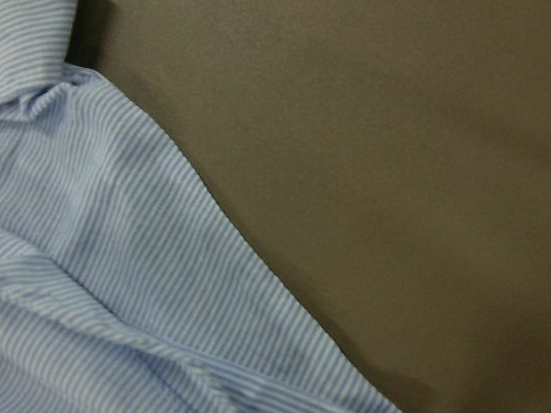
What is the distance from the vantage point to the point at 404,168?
0.509 ft

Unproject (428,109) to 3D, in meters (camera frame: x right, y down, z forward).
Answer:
(0.050, -0.032, 0.155)

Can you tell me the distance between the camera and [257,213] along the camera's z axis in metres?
0.167

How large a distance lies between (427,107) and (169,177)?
0.092m

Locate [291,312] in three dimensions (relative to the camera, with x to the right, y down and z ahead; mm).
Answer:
(5, 35, 158)

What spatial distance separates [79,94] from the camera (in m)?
0.178

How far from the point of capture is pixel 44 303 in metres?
0.166

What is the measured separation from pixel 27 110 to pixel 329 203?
12.1 centimetres

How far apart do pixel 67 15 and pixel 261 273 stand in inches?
4.78

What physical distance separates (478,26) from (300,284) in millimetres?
103

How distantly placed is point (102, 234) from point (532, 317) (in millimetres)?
147

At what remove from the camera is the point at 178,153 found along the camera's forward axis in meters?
0.174

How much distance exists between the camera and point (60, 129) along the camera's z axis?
18.5 cm

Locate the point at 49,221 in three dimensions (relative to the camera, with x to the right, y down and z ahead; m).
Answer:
(-0.087, 0.006, 0.186)

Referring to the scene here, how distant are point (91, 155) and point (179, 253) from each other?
5.1 cm

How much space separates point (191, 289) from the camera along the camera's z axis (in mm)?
167

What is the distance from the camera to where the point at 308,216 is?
16.2 centimetres

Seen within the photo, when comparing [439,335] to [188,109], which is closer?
[439,335]

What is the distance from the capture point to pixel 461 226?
0.149 m

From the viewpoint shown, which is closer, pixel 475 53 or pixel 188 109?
pixel 475 53

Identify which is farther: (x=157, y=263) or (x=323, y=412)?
(x=157, y=263)
